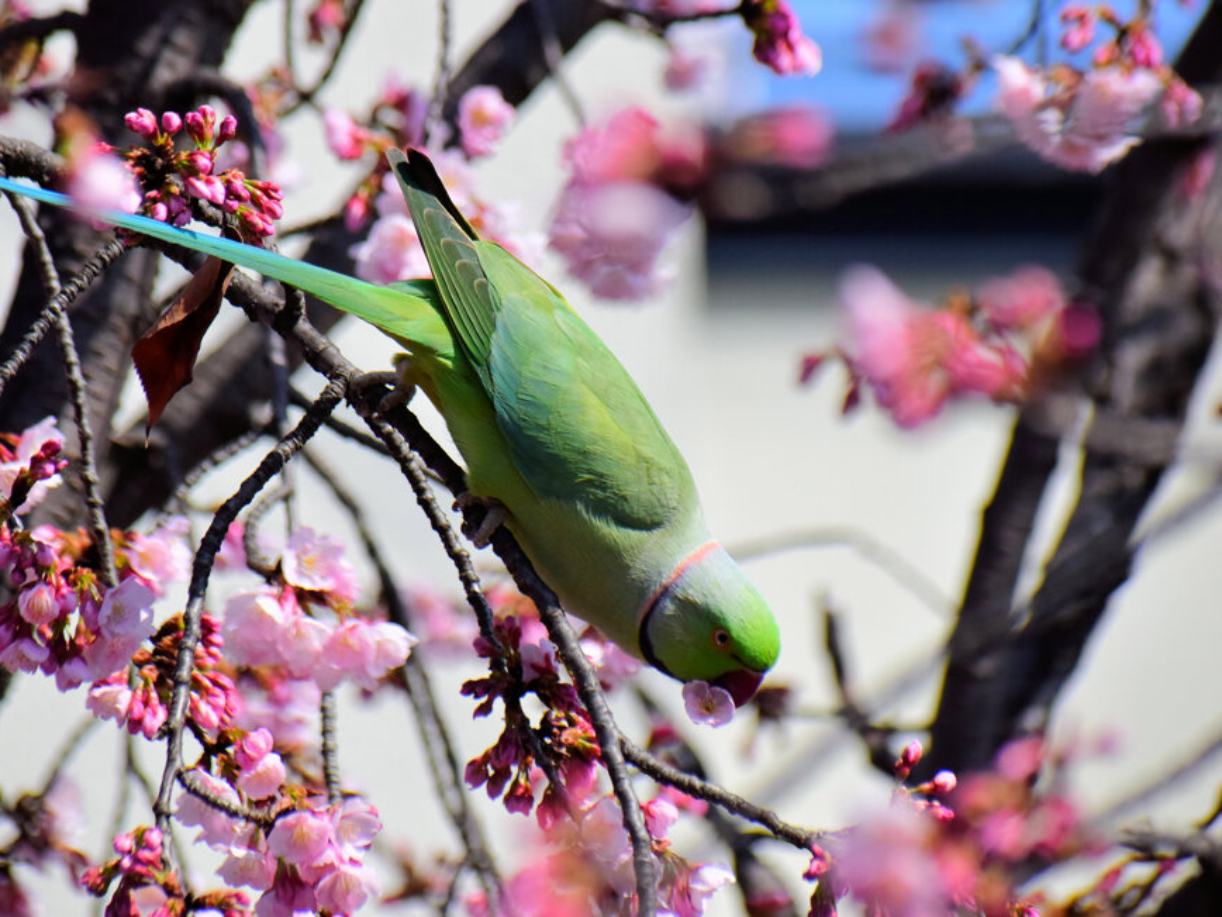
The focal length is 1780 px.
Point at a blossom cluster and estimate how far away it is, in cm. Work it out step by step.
Position in the image: (956, 341)
Edges: (803, 362), (1097, 330)
Size in the image = sqrt((1097 - 803)**2 + (362 - 330)**2) = 296 px
Physical size ~ 12.7 cm
Depth = focal length * physical size / size in the image = 1780 * 12.7 / 296 = 76.4 cm
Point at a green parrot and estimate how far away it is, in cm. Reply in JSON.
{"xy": [538, 431], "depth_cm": 63.2}
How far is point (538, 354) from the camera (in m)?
0.656
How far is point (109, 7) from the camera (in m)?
0.693
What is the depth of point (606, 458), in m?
0.637
